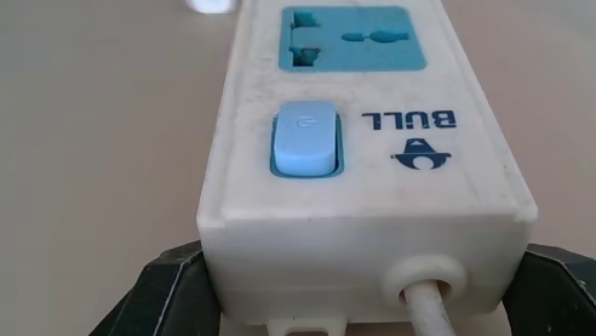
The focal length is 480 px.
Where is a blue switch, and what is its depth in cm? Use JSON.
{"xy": [307, 125], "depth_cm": 8.7}
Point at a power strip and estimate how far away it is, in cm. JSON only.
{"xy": [364, 176], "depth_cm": 8.4}
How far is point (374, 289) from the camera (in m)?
0.087
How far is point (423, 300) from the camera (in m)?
0.079
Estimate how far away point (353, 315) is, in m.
0.094
